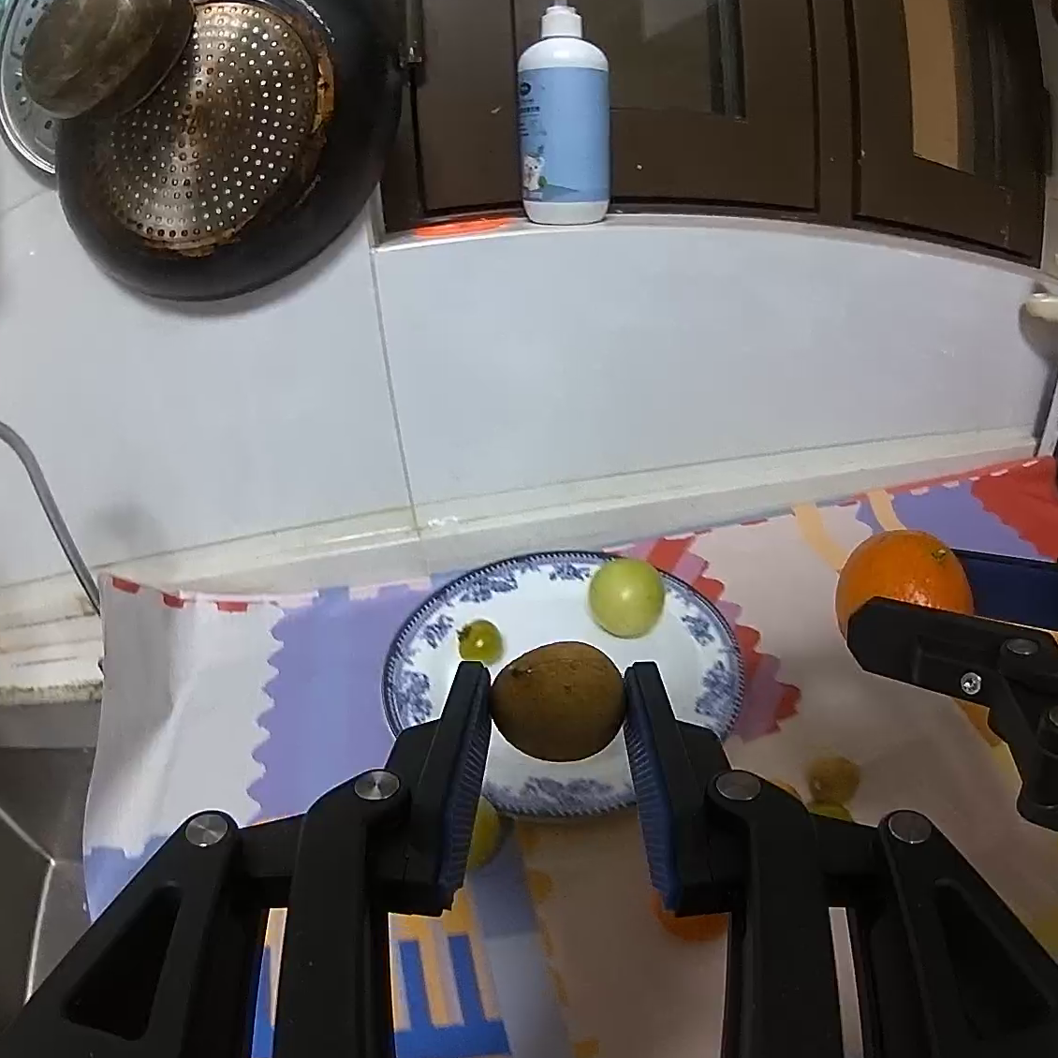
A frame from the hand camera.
**How wide does the pale green fruit at (624, 598) measure? Answer in cm. Reply in plain English.**
For the pale green fruit at (624, 598), the width is 5.0 cm.

**i need the depth for the pale green fruit at (624, 598)
Answer in cm. Reply in plain English.**
The camera sees the pale green fruit at (624, 598) at a depth of 34.9 cm.

**I'm trying to figure out if the small green fruit at (480, 637) or the brown fruit at (558, 708) is closer to the camera. Which? Reply in plain English.**
Of the brown fruit at (558, 708) and the small green fruit at (480, 637), the one nearer the lens is the brown fruit.

**Looking at this photo, what's the depth of the blue-rimmed plate? Answer in cm. Reply in plain English.**
By my estimate, the blue-rimmed plate is 35.3 cm from the camera.

